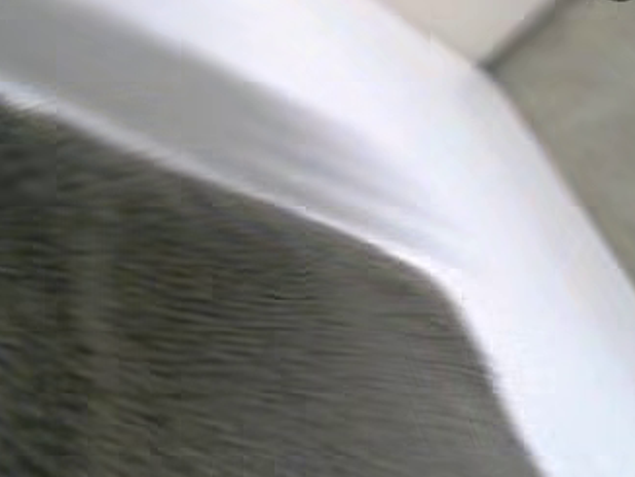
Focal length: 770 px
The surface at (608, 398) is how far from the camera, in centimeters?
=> 50.2
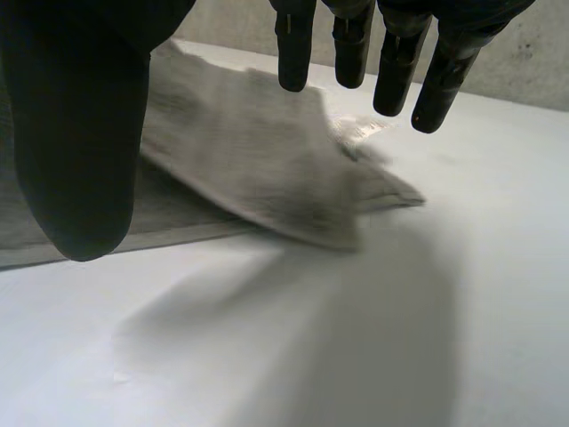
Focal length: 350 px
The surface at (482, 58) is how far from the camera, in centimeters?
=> 53.2
